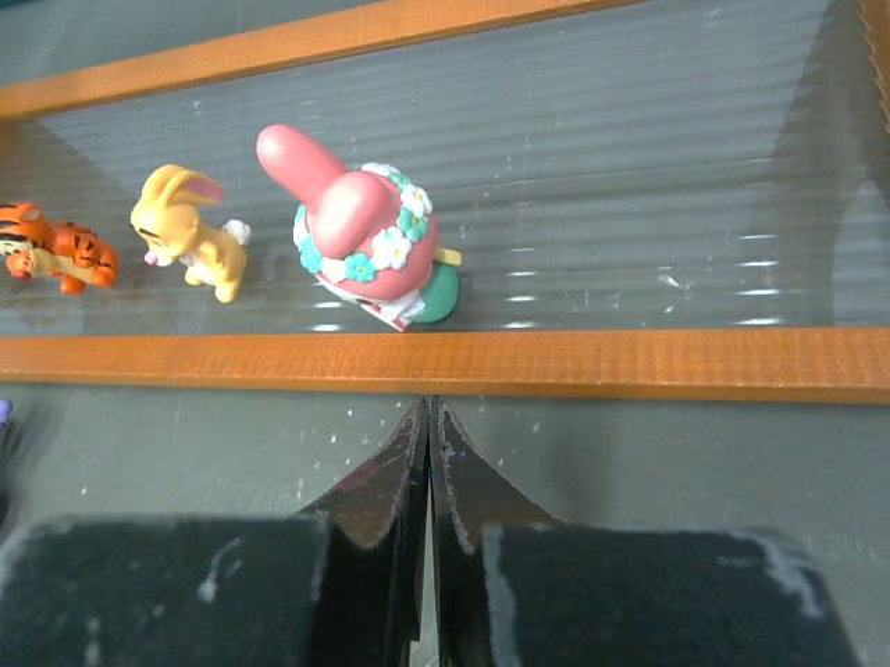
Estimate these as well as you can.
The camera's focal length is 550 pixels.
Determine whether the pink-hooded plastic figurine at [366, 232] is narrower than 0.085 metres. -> yes
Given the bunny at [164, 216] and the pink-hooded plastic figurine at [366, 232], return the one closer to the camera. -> Closer: the pink-hooded plastic figurine
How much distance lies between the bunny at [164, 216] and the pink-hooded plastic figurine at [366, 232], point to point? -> It comes to 0.097 metres.
